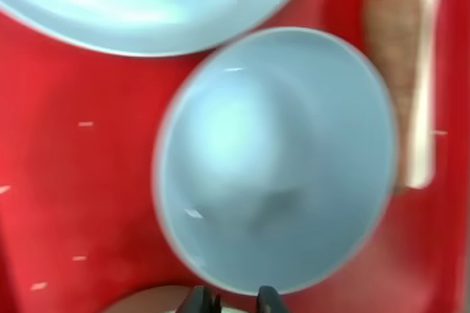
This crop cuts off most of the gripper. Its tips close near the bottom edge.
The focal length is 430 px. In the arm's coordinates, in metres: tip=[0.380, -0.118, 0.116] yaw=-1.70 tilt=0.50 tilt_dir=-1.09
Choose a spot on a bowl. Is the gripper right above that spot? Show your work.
Bowl: at (277, 149)
Where the gripper would land: (130, 184)
Offset right in the image ≈ 0.078 m
Offset up in the image ≈ 0.014 m
Image right, in the arm's axes = (cos(yaw), sin(yaw)) = (cos(-1.70), sin(-1.70)) = (-0.129, -0.992)
Image up, in the arm's axes = (-sin(yaw), cos(yaw)) = (0.992, -0.129)
Move = offset right × image right + offset up × image up = 0.078 × (-0.129, -0.992) + 0.014 × (0.992, -0.129) = (0.004, -0.079) m
Goal = tip + move = (0.380, -0.118) + (0.004, -0.079) = (0.384, -0.197) m
Length of the move = √(0.004² + (-0.079)²) = 0.079 m
Lined up (within 0.02 m)? 0.079 ≥ 0.02, so no
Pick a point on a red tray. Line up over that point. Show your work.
Red tray: at (40, 109)
Where the gripper would land: (130, 184)
Offset right in the image ≈ -0.037 m
Offset up in the image ≈ 0.037 m
Image right, in the arm's axes = (cos(yaw), sin(yaw)) = (cos(-1.70), sin(-1.70)) = (-0.129, -0.992)
Image up, in the arm's axes = (-sin(yaw), cos(yaw)) = (0.992, -0.129)
Move = offset right × image right + offset up × image up = -0.037 × (-0.129, -0.992) + 0.037 × (0.992, -0.129) = (0.041, 0.032) m
Goal = tip + move = (0.380, -0.118) + (0.041, 0.032) = (0.421, -0.086) m
Length of the move = √(0.041² + 0.032²) = 0.052 m
Lined up already (within 0.02 m)? 0.052 ≥ 0.02, so no
